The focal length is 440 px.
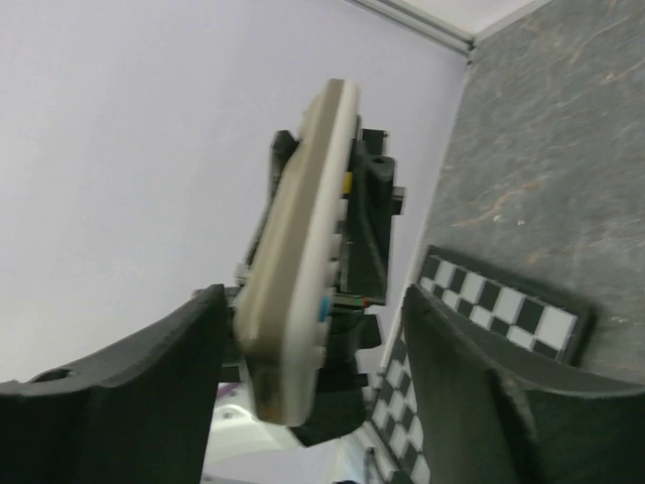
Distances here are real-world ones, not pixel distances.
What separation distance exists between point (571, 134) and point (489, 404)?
53.4 centimetres

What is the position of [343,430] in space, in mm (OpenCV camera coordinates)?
(16, 145, 336)

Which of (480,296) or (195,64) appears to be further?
(195,64)

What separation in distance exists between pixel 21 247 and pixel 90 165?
0.164 meters

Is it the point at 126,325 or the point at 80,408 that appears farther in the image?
the point at 126,325

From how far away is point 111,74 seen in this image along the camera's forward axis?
68.4cm

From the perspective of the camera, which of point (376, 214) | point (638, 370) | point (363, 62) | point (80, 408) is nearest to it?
point (80, 408)

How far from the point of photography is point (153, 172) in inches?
28.13

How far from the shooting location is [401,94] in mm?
825

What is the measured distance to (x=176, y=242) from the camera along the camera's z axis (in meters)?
0.734

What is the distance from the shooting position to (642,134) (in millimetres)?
426

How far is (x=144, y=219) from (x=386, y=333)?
472mm

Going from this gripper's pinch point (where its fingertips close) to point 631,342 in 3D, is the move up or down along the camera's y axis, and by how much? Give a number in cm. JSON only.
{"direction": "down", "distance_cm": 7.1}

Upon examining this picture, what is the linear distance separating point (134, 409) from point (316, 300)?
4.6cm

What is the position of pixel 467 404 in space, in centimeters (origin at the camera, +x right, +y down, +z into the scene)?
(2.9, 3.2, 8.6)

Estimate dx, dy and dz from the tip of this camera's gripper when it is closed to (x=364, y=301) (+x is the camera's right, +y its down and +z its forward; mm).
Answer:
(23, 12, 65)

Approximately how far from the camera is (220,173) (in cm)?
74.4

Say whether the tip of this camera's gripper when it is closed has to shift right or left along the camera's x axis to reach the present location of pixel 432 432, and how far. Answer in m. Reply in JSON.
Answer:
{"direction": "right", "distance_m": 0.031}

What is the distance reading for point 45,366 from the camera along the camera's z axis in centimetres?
69.3

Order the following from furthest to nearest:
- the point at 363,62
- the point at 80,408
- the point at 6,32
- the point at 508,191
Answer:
the point at 363,62 > the point at 6,32 > the point at 508,191 > the point at 80,408

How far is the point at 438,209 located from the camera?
2.440 ft

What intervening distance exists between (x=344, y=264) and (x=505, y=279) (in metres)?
0.389

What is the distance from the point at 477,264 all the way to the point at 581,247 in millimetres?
140

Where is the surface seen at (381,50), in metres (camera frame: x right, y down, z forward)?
(0.109, -0.353, 0.805)

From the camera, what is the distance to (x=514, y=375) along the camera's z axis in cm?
7.3

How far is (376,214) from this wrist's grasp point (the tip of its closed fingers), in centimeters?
9.8

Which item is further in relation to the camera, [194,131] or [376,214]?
[194,131]
